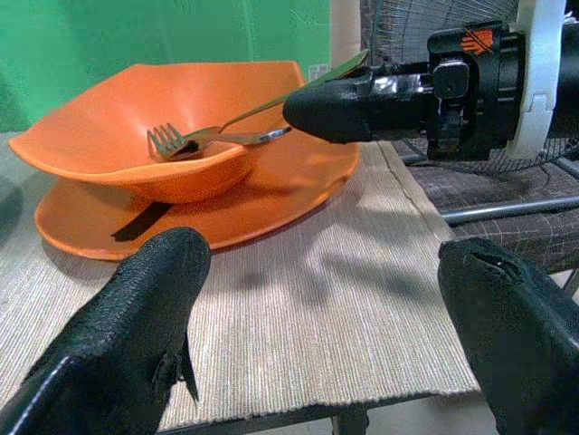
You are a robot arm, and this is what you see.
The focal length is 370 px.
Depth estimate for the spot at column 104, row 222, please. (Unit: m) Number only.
0.225

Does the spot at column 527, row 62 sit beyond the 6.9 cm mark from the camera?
yes

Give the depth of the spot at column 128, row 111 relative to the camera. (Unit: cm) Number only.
28.8

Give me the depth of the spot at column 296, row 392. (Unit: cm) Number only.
14.4

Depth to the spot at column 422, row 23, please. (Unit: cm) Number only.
51.8

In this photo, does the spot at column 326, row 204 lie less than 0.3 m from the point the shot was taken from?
yes

